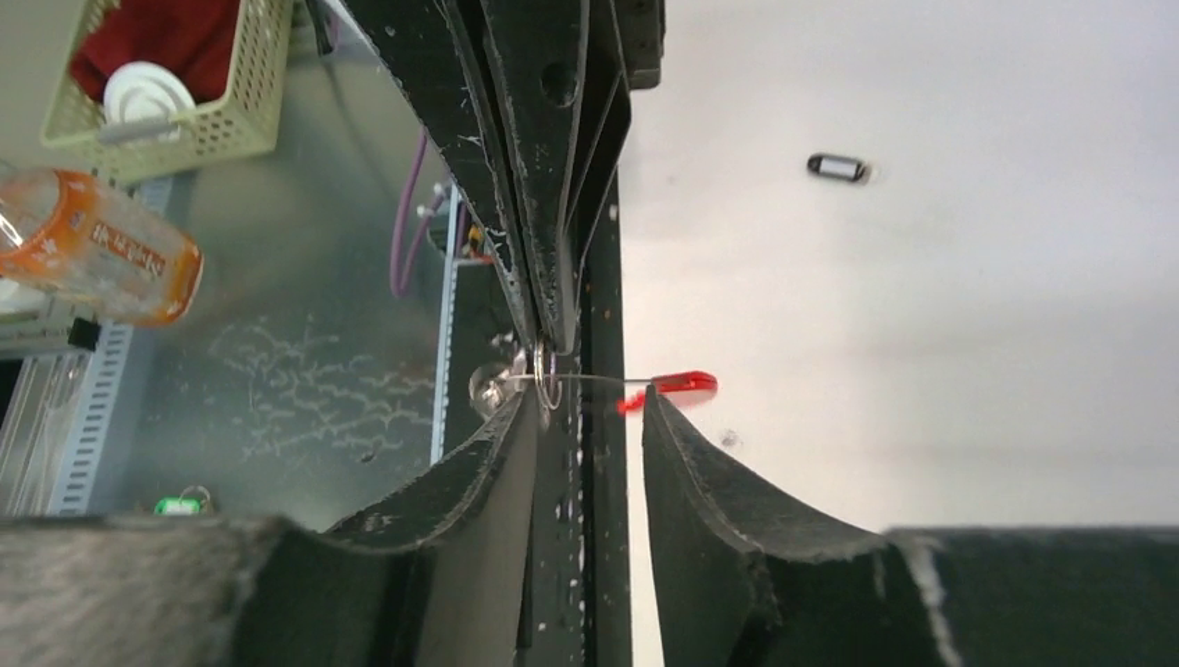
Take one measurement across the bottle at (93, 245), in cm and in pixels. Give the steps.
Physical size ≈ 10.2 cm
Edges: (71, 301), (116, 190)
Size in the image = √((116 − 71)² + (301 − 190)²) = 120 px
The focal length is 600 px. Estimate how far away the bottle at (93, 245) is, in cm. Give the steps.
Depth = focal length × physical size / size in the image = 600 × 10.2 / 120 = 51.0 cm
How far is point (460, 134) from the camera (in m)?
0.131
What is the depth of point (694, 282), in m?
0.517
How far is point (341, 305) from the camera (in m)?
0.566
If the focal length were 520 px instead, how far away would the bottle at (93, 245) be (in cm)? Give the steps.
Depth = focal length × physical size / size in the image = 520 × 10.2 / 120 = 44.2 cm
